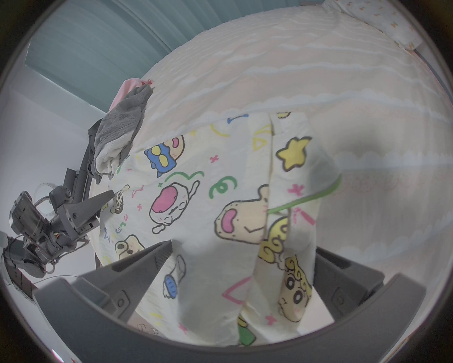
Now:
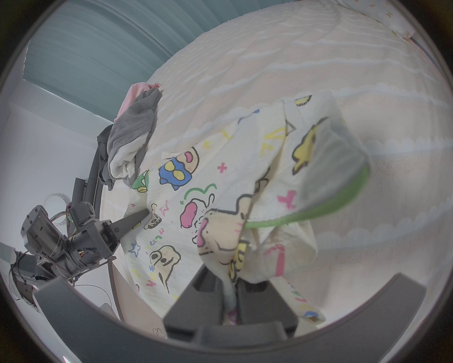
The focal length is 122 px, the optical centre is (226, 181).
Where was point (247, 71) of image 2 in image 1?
[227, 75]
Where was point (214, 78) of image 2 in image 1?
[197, 80]
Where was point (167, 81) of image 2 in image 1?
[160, 79]
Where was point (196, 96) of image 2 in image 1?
[179, 97]
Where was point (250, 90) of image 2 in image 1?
[225, 94]
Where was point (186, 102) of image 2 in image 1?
[170, 102]
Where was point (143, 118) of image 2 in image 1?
[130, 115]
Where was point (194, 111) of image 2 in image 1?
[174, 113]
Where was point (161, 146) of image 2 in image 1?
[143, 145]
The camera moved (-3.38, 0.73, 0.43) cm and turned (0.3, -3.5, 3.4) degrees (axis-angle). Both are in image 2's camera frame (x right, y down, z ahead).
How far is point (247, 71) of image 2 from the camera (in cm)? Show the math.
Match in image 1: (227, 75)
Lens distortion: too large to triangulate
Estimated depth ~ 16.3 cm
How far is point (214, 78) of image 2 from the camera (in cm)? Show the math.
Match in image 1: (197, 80)
Lens distortion: too large to triangulate
Estimated depth ~ 20.6 cm
